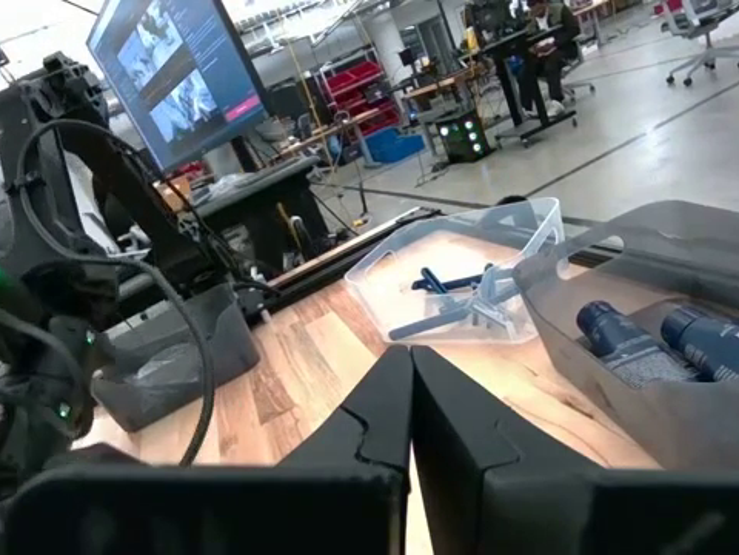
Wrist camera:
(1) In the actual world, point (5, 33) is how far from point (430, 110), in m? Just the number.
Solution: 3.283
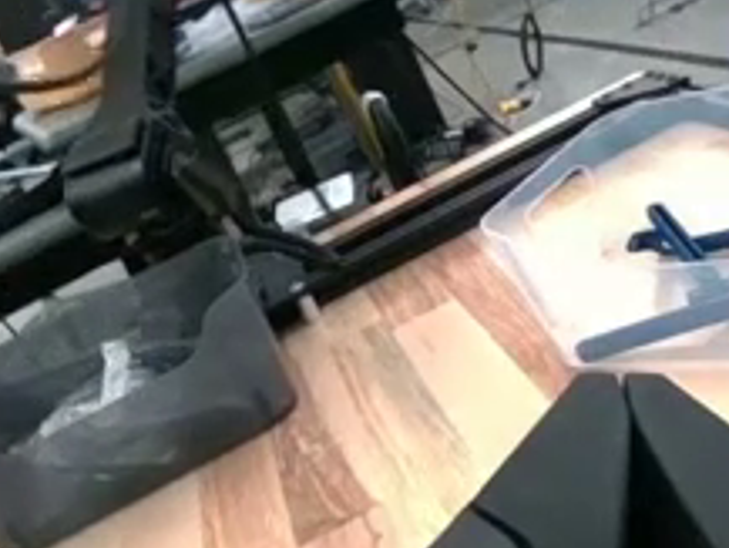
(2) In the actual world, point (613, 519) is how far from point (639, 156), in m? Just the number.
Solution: 0.687
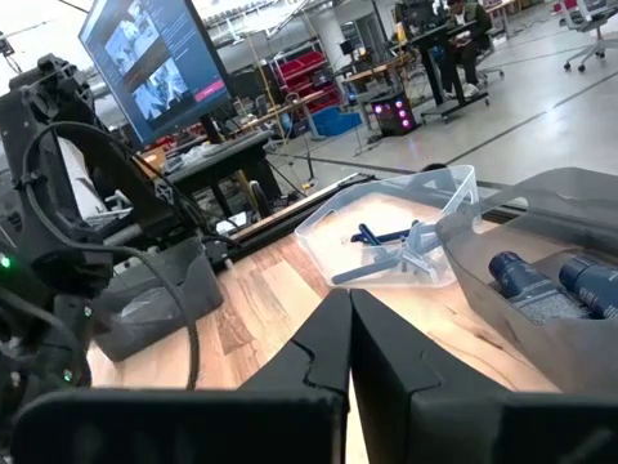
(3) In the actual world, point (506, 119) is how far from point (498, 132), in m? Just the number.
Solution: 0.230
